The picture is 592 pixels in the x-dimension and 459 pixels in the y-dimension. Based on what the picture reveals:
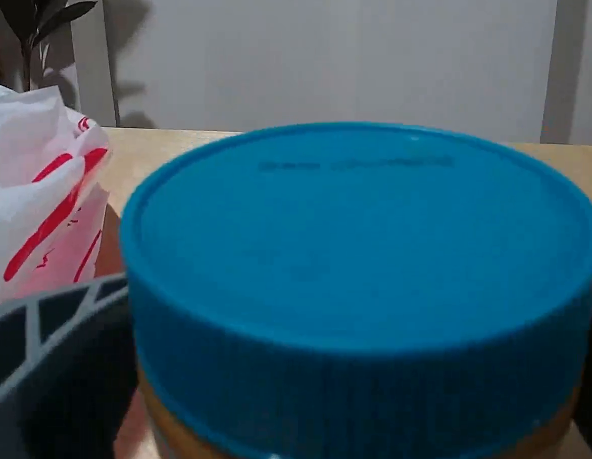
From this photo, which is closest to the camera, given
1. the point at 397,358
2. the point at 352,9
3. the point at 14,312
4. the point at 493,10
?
the point at 397,358

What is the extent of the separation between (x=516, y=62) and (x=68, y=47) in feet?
4.045

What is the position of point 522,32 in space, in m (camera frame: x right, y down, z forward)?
(0.567, -0.480, 1.116)

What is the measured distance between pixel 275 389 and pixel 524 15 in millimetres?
1302

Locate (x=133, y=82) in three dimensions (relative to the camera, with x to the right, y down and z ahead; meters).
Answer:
(-0.532, -0.459, 1.555)

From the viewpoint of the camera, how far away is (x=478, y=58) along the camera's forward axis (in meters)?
1.167

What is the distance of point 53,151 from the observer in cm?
15.6

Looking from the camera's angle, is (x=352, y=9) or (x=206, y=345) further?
(x=352, y=9)

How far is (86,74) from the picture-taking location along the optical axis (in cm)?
141.7

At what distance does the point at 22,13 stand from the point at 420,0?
104.4cm

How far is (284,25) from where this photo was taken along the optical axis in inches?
54.70

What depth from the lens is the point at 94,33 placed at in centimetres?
141.9

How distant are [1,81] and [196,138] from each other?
1.232 meters

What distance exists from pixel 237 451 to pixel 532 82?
1.328m

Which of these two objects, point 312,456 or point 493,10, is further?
point 493,10

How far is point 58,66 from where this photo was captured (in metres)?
1.372

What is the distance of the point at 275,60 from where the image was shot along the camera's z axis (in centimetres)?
144.6

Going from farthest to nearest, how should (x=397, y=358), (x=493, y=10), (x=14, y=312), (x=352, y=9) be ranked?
(x=352, y=9), (x=493, y=10), (x=14, y=312), (x=397, y=358)

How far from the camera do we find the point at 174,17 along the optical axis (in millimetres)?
1435

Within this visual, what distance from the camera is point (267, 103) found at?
1.514 m

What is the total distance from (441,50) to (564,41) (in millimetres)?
439

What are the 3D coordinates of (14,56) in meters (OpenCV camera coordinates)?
(-0.788, -0.454, 1.297)

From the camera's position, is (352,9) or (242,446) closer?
(242,446)
